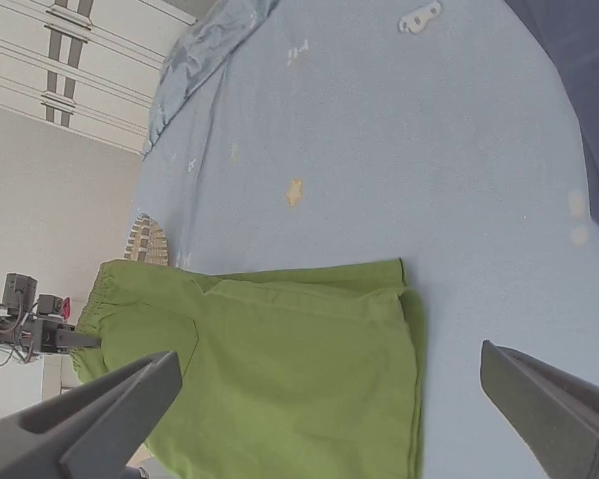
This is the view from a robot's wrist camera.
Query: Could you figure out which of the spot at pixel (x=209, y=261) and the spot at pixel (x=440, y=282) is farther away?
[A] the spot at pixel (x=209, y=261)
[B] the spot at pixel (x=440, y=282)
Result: A
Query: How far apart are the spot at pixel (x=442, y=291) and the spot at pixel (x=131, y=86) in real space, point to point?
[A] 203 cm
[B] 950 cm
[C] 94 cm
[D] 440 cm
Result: A
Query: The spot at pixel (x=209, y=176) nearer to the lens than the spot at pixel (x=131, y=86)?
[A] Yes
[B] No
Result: A
